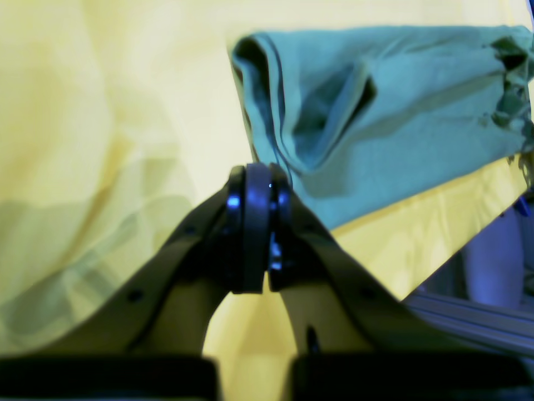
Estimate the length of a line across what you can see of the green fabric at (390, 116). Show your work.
Physical size: about 14.6 cm
Opposite edges: (386, 27), (394, 202)
Apparent size = sqrt((394 - 386)^2 + (202 - 27)^2) = 175 px
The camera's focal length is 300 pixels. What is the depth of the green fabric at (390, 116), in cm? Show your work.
Depth = focal length * physical size / apparent size = 300 * 14.6 / 175 = 25.0 cm
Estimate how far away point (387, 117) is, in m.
0.25
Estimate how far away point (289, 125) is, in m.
0.19
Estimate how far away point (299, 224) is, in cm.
9.0
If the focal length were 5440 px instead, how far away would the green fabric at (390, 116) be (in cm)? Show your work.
Depth = focal length * physical size / apparent size = 5440 * 14.6 / 175 = 453.9 cm
